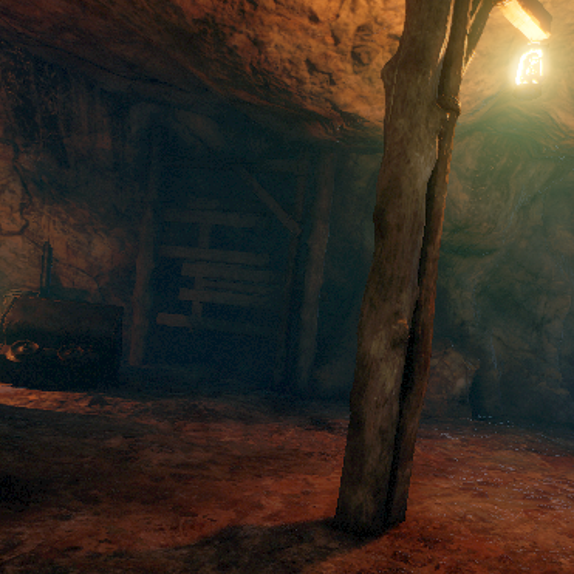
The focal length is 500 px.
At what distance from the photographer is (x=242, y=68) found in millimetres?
6585

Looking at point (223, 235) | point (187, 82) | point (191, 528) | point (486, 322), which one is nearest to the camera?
point (191, 528)

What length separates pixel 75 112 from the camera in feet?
33.1

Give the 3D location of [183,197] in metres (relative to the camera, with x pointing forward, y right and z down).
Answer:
(11.24, -2.14, -1.80)

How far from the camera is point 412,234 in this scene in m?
3.25

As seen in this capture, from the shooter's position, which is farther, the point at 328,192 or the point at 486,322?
the point at 486,322

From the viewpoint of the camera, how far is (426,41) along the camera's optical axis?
3297 mm

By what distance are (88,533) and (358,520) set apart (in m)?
1.64

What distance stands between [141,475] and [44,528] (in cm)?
107

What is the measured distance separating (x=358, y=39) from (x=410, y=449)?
4.79 meters

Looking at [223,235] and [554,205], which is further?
[223,235]

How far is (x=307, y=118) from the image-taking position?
7.93 m

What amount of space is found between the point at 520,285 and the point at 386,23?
21.6ft

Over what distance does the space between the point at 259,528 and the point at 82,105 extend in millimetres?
9170

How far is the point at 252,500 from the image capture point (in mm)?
3550

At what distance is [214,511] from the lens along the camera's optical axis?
329 cm

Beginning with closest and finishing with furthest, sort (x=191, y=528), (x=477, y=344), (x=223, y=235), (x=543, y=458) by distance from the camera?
(x=191, y=528) < (x=543, y=458) < (x=477, y=344) < (x=223, y=235)

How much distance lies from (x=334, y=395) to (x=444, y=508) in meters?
5.30

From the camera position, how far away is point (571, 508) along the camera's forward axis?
3684mm

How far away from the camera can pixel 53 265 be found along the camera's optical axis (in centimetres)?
1071

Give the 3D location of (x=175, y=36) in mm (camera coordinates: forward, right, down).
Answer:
(6331, -1222, -2782)

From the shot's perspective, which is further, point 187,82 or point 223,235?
point 223,235

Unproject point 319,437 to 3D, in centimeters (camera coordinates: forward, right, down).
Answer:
(558, 39, 177)
